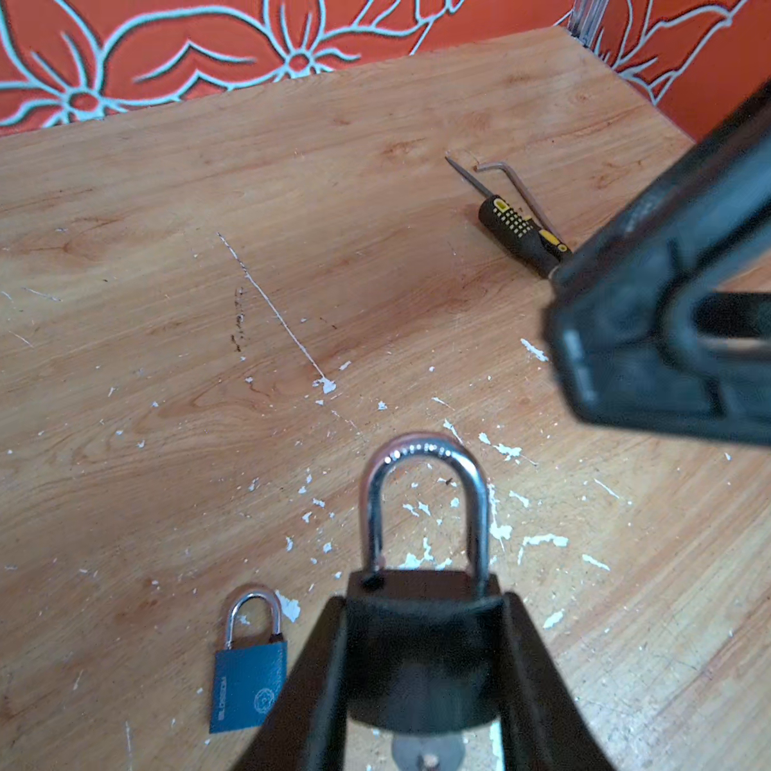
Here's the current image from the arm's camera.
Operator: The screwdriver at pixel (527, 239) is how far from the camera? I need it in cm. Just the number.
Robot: 40.1
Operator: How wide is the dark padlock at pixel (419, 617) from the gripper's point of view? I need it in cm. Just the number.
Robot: 3.1
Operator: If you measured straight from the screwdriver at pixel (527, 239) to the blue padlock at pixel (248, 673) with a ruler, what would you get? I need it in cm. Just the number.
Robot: 36.9
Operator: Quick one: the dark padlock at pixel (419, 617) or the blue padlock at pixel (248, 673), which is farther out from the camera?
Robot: blue padlock
